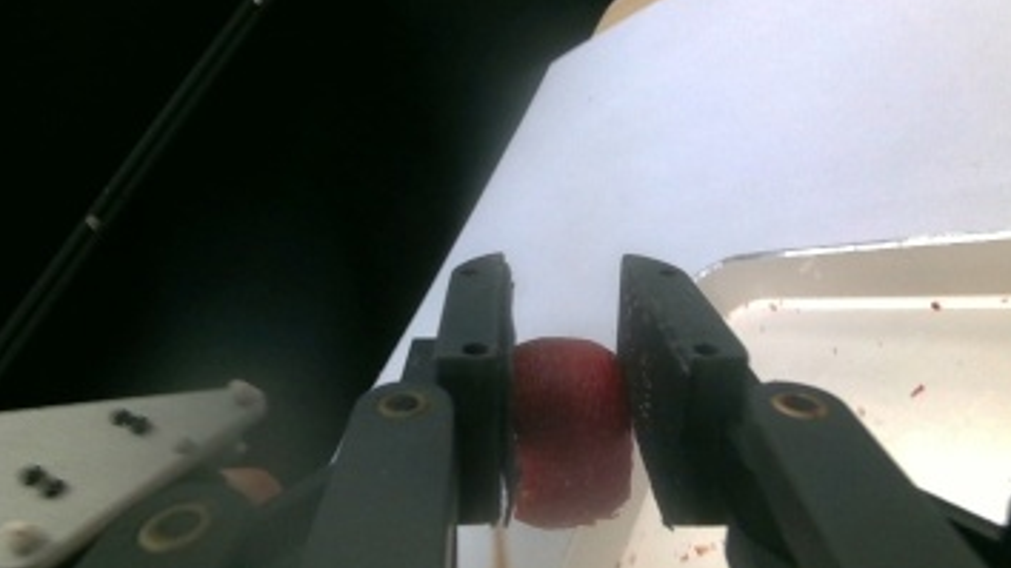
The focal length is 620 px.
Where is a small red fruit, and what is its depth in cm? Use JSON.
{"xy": [569, 429], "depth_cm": 9.4}
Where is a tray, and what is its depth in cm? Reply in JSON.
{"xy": [903, 258], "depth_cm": 16.9}
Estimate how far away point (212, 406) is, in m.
0.15
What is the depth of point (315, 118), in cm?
107.9
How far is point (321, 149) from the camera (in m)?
1.08
